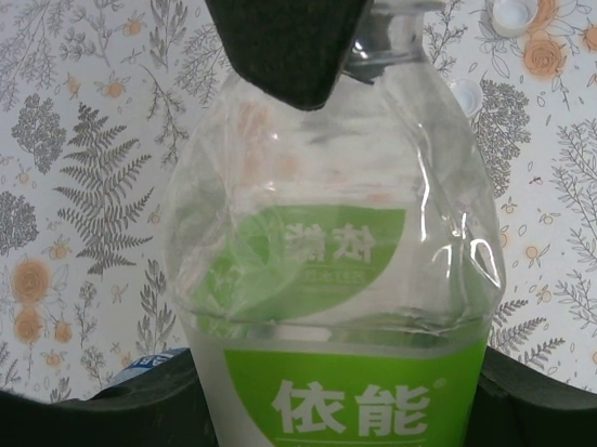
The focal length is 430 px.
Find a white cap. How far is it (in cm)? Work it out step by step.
Position in the image: (514, 16)
Edges: (492, 18), (534, 18)
Apparent size = 534 - 492 = 42 px
Physical size ≈ 3.1 cm
Distance from the camera = focal length × physical size / apparent size = 430 × 3.1 / 42 = 31.7 cm
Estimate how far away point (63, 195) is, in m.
0.386
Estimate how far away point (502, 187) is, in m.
0.319
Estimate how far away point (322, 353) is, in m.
0.064
